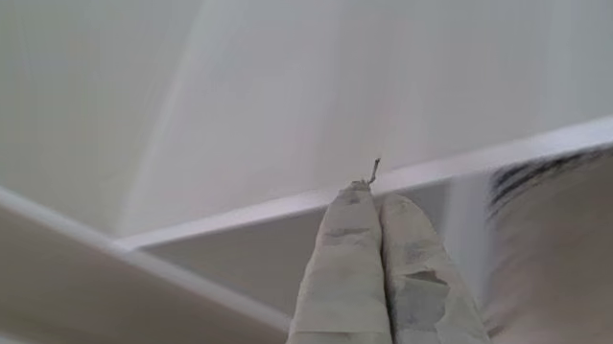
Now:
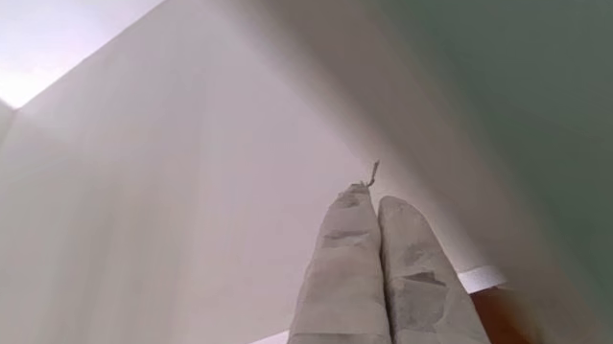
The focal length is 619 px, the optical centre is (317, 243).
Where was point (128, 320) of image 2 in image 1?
[446, 66]
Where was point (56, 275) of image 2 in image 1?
[327, 28]
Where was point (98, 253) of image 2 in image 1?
out of view
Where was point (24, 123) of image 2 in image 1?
out of view
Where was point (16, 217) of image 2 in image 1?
out of view
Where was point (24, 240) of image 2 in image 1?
out of view
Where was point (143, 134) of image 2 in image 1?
out of view
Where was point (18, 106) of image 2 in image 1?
out of view
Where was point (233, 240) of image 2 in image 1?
out of view
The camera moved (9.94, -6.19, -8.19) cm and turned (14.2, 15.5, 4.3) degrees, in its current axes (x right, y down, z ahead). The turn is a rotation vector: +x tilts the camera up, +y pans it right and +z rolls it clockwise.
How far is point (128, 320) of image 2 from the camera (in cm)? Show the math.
Same point in image 1: (446, 66)
Lens distortion: small
Without the rotation = (446, 66) rotated by (-14.2, -15.5, -4.3) degrees = (267, 224)
Parallax in x = 267 − 128 = 139 px
Pixels from centre = 267 − 317 = -50 px
Depth = (focal length × move right − pixels from centre × move ahead) ÷ parallax = (619 × 9.94 − (-50) × (-8.19)) ÷ 139 = (6152.86 − 409.5) ÷ 139 = 5743.36 ÷ 139 = 41.3 cm
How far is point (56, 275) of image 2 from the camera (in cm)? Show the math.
Same point in image 1: (327, 28)
Lens distortion: small
Without the rotation = (327, 28) rotated by (-14.2, -15.5, -4.3) degrees = (149, 192)
Parallax in x = 149 − 56 = 93 px
Pixels from centre = 149 − 317 = -168 px
Depth = (focal length × move right − pixels from centre × move ahead) ÷ parallax = (619 × 9.94 − (-168) × (-8.19)) ÷ 93 = (6152.86 − 1375.92) ÷ 93 = 4776.94 ÷ 93 = 51.4 cm
